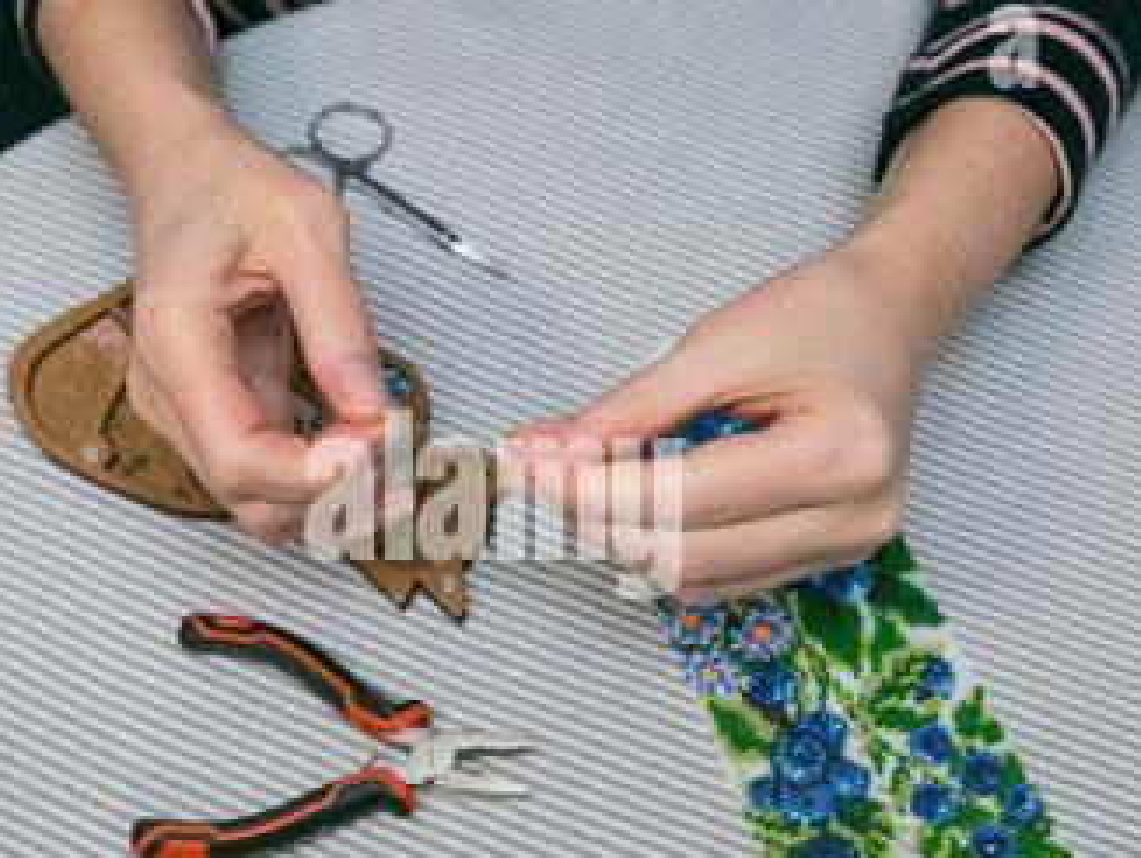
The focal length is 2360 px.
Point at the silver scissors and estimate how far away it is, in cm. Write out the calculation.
Location: (365, 176)
Edge pixels: (313, 120), (505, 274)
Size in the image = √((505 - 313)² + (274 - 120)²) = 246 px
Real size ≈ 7.8 cm
Distance = focal length · real size / size in the image = 2360 · 7.8 / 246 = 74.8 cm
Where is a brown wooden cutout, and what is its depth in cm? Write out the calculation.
Location: (152, 467)
Edge pixels: (12, 365), (481, 548)
Size in the image = √((481 - 12)² + (548 - 365)²) = 503 px
Real size ≈ 15.2 cm
Distance = focal length · real size / size in the image = 2360 · 15.2 / 503 = 71.3 cm
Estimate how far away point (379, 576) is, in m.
0.698
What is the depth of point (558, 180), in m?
0.763
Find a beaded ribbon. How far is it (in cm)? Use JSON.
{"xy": [897, 807], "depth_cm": 68.1}
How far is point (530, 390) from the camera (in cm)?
72.8
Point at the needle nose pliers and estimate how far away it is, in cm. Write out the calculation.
Location: (341, 793)
Edge pixels: (134, 828), (523, 740)
Size in the image = √((523 - 134)² + (828 - 740)²) = 399 px
Real size ≈ 11.2 cm
Distance = focal length · real size / size in the image = 2360 · 11.2 / 399 = 66.2 cm
